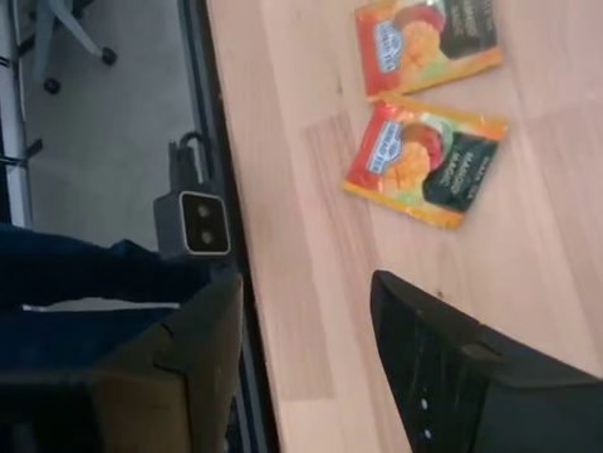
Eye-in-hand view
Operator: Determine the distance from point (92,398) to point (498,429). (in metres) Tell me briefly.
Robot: Going straight from point (92,398) to point (498,429) covers 0.055 m.
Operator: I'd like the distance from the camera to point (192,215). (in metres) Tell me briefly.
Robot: The z-distance from the camera to point (192,215) is 0.265 m.
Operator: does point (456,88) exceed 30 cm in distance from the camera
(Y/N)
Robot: N
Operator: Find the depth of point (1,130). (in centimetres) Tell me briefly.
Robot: Relative to the camera, point (1,130) sits at a depth of 189.5 cm.
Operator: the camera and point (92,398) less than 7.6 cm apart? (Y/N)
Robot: Y
